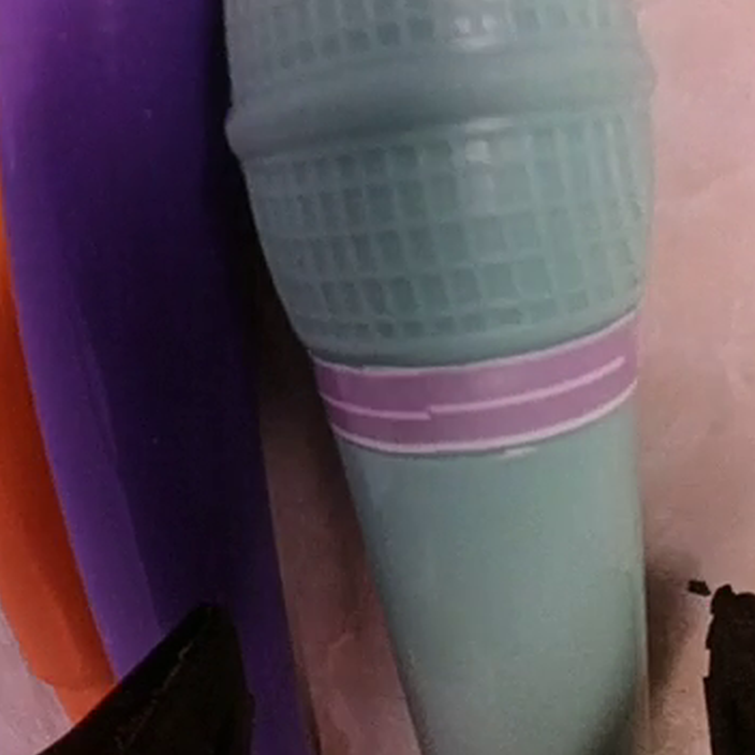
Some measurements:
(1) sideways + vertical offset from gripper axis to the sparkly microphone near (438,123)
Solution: 0.4 cm left; 7.0 cm up
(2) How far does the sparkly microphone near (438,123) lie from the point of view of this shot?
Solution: 6.2 cm
